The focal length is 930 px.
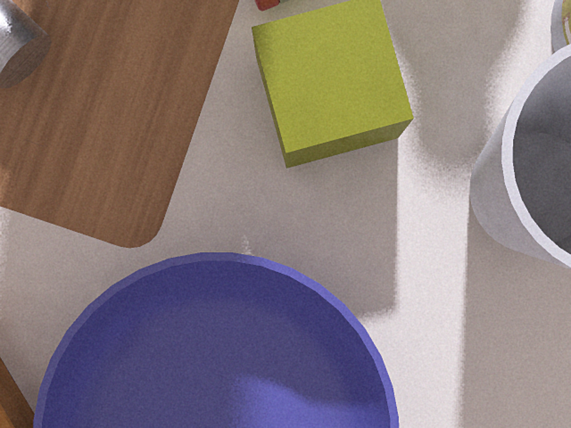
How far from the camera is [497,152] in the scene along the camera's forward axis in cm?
26.8

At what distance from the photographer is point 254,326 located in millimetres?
348

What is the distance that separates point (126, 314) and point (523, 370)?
0.15 meters

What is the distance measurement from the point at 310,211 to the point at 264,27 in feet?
0.25

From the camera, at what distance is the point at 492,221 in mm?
318

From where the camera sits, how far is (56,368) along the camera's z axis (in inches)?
12.71

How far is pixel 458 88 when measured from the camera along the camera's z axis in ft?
1.18

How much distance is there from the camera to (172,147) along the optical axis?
0.36 meters

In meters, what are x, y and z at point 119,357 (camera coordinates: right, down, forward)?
(-0.061, 0.053, 0.343)

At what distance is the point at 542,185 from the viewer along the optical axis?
13.93 inches

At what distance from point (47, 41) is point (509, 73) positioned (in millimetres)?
178

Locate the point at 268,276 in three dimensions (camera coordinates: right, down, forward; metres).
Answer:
(-0.006, 0.022, 0.331)

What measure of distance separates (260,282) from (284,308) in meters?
0.01

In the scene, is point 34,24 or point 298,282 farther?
point 34,24

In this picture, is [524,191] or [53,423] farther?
[524,191]

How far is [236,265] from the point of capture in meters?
0.33

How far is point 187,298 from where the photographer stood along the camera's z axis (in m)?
0.34

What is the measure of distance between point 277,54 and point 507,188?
0.10 meters

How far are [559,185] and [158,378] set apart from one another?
6.67 inches

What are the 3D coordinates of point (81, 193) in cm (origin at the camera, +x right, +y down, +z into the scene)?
(-7.9, -0.8, 35.8)
